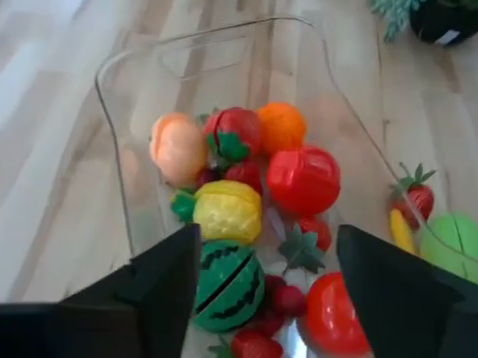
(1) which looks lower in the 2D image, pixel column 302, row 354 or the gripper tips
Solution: pixel column 302, row 354
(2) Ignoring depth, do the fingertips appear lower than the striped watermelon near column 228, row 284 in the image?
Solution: no
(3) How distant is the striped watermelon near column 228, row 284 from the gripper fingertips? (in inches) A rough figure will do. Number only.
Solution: 4
